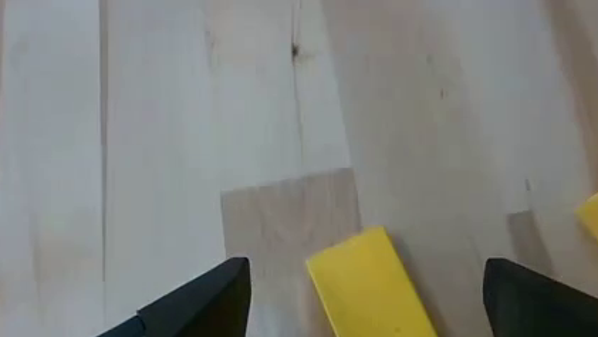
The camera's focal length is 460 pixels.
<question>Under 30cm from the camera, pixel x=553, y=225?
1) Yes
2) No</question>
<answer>1</answer>
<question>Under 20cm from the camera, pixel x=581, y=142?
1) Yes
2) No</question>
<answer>1</answer>
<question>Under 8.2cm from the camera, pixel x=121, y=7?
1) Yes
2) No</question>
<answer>2</answer>
